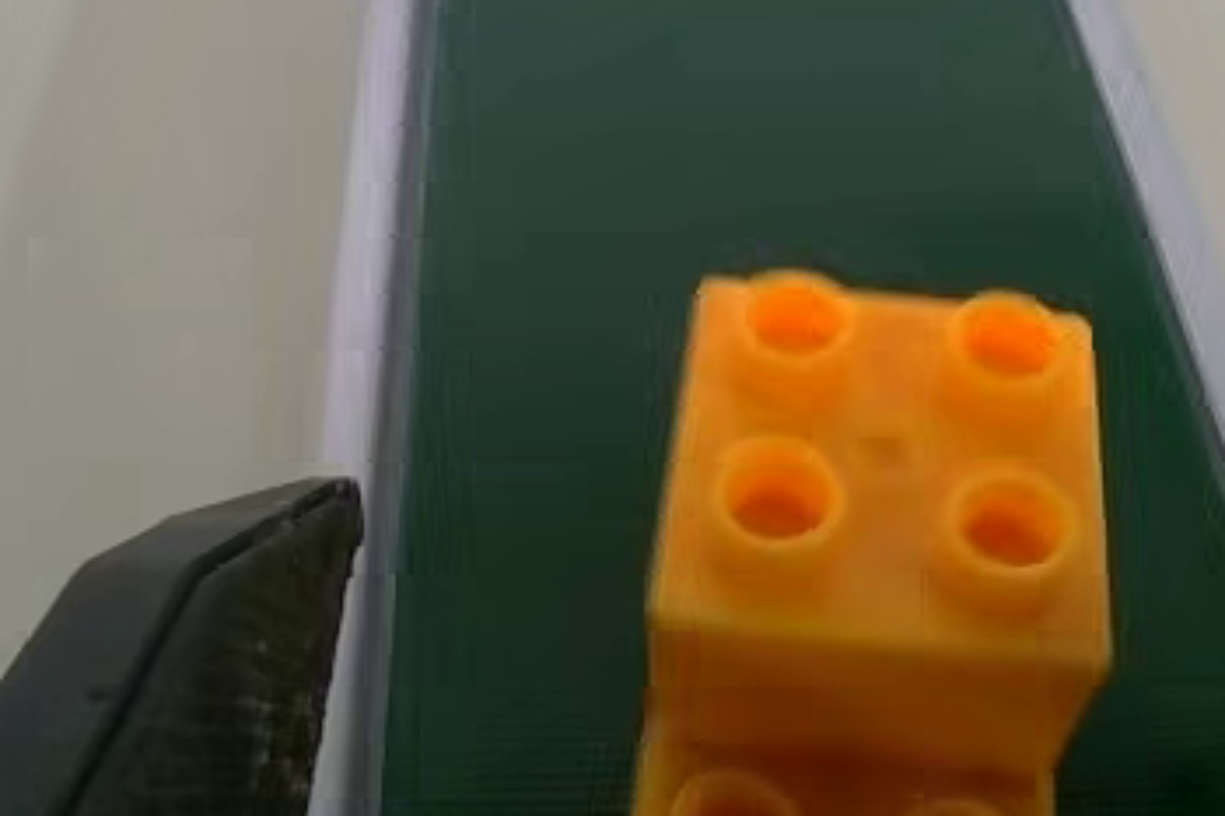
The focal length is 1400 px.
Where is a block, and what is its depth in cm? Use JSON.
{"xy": [862, 740], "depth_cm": 8.7}
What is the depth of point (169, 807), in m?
0.067
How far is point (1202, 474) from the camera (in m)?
0.123
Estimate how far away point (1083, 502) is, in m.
0.083
